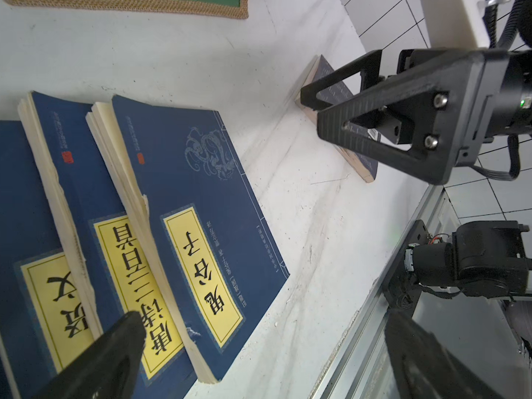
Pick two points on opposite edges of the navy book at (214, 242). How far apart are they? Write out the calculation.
Real size ≈ 18.3 cm
Opposite edges: (164, 107), (249, 334)
Size in pixels = √((249 - 164)² + (334 - 107)²) = 242 px
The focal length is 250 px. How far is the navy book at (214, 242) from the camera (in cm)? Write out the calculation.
Depth = focal length × real size / size in pixels = 250 × 18.3 / 242 = 18.9 cm
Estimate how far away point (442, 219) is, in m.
0.572
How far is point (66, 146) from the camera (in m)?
0.148
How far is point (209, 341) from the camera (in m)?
0.167
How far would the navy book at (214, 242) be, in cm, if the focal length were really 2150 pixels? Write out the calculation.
Depth = focal length × real size / size in pixels = 2150 × 18.3 / 242 = 162.6 cm
